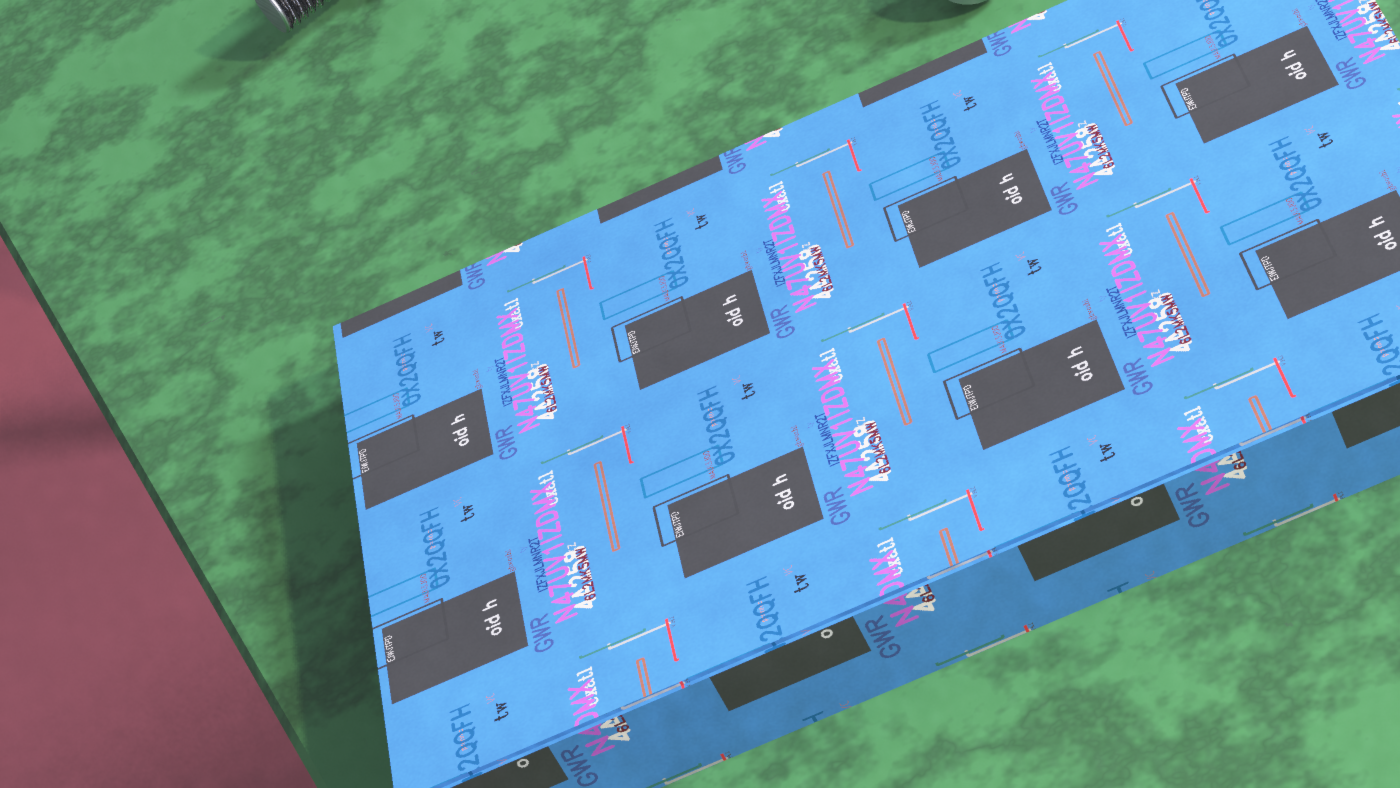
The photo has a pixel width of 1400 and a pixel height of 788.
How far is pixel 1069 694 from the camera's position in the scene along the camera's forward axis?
2.427 feet

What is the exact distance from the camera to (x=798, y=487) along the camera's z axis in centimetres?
78.1

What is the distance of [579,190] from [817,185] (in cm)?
9.4

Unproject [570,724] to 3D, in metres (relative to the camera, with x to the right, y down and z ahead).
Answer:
(-0.025, 0.064, 0.756)

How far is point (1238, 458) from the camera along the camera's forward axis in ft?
2.426

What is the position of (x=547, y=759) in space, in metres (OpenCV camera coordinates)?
(-0.030, 0.071, 0.757)

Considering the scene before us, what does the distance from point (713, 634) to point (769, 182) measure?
0.461ft

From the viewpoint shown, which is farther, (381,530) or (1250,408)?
(381,530)

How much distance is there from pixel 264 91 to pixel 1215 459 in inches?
14.45

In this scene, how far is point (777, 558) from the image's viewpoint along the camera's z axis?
0.768 m

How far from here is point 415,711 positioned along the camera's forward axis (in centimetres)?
77.7

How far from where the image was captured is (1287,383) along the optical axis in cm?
74.6

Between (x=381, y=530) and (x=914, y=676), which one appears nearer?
(x=914, y=676)

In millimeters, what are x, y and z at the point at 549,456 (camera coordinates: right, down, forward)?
(-32, 13, 821)

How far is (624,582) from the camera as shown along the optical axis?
78.1 cm

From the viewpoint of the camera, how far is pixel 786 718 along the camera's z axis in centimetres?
76.1

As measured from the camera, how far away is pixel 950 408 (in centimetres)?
78.0

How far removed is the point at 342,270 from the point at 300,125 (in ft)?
0.235

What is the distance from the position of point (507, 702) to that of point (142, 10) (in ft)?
1.233

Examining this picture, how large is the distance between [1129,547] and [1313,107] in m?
0.114
